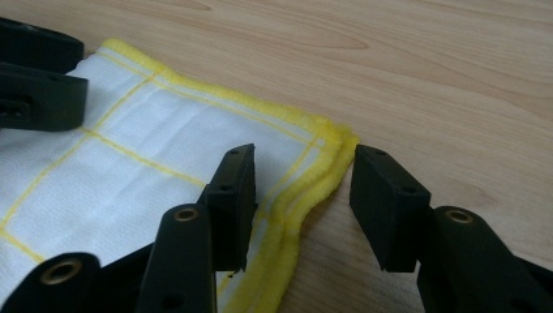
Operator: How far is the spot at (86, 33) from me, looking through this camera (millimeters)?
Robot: Roughly 172 millimeters
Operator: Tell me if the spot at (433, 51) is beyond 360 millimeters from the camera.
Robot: No
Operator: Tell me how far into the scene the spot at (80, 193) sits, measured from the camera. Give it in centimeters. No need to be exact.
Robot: Roughly 10 centimeters
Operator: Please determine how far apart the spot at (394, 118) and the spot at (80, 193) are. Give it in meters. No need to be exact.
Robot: Roughly 0.13 meters
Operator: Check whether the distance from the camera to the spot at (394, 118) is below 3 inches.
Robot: No
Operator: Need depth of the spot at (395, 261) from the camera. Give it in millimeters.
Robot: Roughly 72 millimeters
